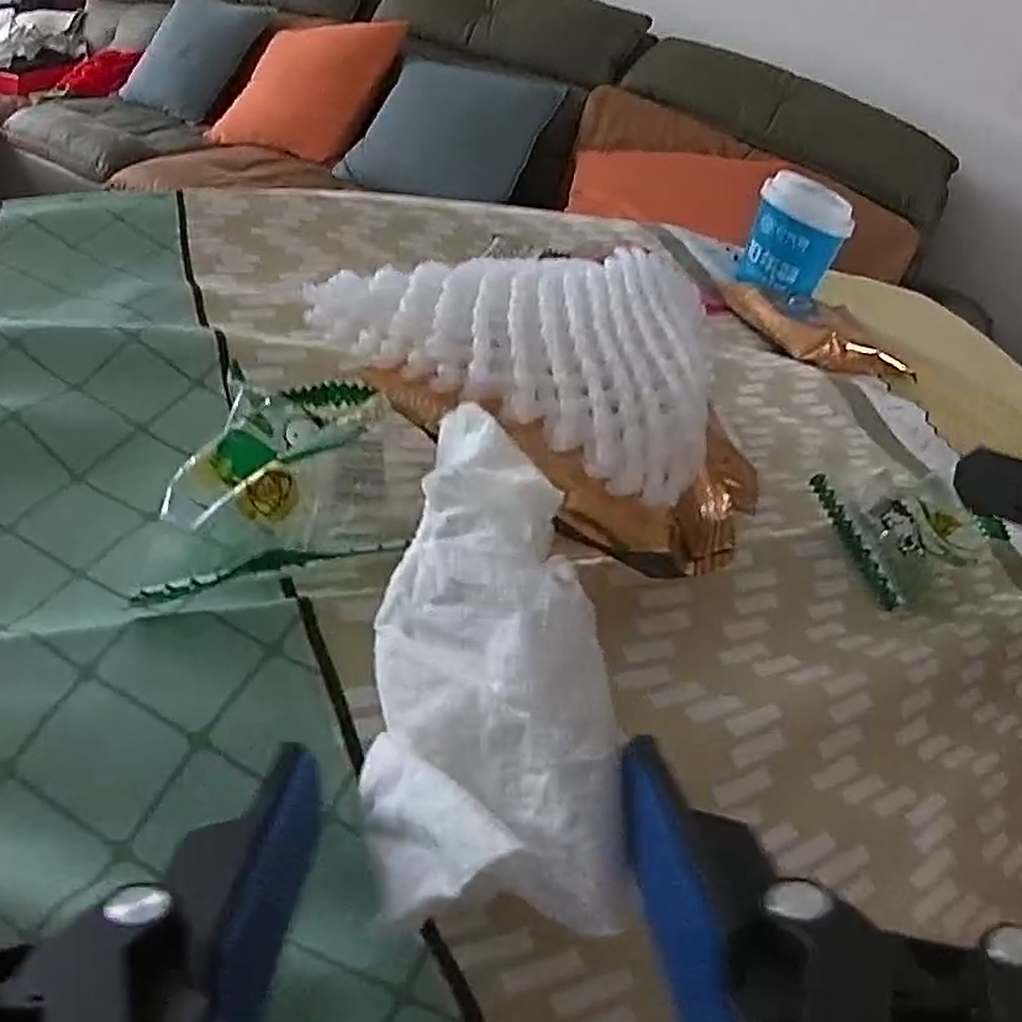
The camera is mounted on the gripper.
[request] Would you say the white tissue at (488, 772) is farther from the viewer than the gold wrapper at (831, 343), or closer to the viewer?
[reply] closer
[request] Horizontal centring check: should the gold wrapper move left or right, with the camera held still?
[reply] left
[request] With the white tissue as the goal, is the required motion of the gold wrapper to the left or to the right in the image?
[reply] left
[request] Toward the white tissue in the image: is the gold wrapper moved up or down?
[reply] down
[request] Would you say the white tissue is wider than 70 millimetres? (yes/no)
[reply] no
